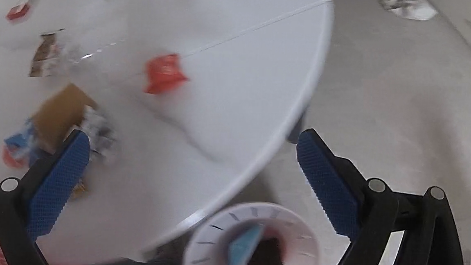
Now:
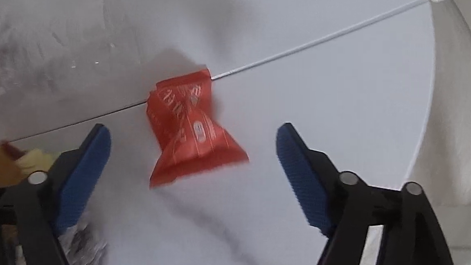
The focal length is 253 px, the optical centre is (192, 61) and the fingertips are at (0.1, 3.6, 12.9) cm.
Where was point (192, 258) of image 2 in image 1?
[164, 142]
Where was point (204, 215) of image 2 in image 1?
[172, 117]
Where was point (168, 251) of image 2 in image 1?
[152, 139]
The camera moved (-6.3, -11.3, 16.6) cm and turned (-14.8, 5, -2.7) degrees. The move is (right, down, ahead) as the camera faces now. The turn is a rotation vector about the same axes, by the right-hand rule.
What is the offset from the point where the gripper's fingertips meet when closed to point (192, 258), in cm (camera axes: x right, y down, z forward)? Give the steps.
In image 1: (164, 142)
Lens distortion: too large to triangulate
Estimated depth ≈ 13.4 cm
Right of the camera ≈ 0.0 cm
Down from the camera ≈ 13.5 cm
Offset = (right, down, depth) - fingertips = (0.0, 13.5, 13.4) - (0.1, 3.6, 12.9) = (-0.1, 9.9, 0.5) cm
Would closing now pinch that exact spot? no
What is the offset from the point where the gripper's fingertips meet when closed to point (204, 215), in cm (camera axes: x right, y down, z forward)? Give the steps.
In image 1: (172, 117)
Lens distortion: too large to triangulate
Estimated depth ≈ 14.5 cm
Right of the camera ≈ 0.8 cm
Down from the camera ≈ 10.2 cm
Offset = (right, down, depth) - fingertips = (0.8, 10.2, 14.5) - (0.1, 3.6, 12.9) = (0.7, 6.6, 1.6) cm
Would closing now pinch that exact spot? no
